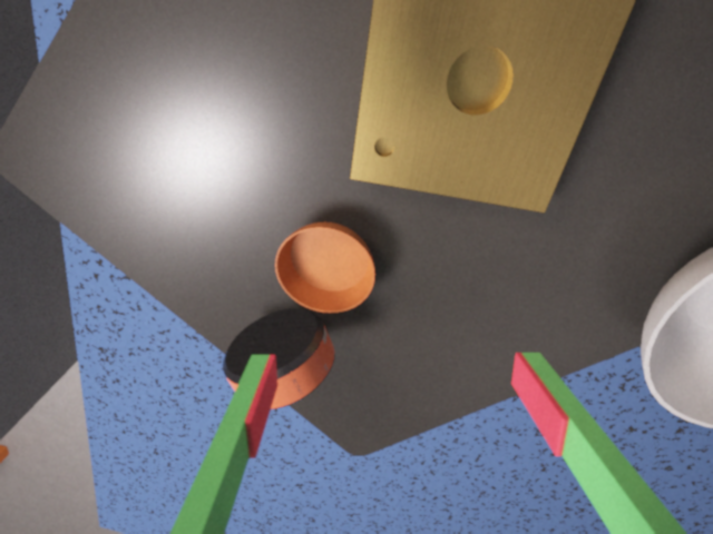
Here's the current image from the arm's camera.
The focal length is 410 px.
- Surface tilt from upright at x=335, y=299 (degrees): 18
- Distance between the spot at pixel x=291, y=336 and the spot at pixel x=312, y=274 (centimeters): 5.2
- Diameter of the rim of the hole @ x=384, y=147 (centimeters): 1.2
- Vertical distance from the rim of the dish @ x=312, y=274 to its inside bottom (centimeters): 2.0
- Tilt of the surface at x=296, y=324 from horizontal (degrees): 90
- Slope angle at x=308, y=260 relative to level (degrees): 0
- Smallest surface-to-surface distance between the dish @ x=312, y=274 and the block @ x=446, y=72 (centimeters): 3.7
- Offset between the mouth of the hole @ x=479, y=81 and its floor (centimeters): 1.4
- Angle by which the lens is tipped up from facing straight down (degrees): 33
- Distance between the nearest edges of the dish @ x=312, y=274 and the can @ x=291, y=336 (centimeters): 0.9
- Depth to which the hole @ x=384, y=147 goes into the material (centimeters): 0.6
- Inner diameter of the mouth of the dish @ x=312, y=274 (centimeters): 7.2
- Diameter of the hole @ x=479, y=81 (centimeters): 3.5
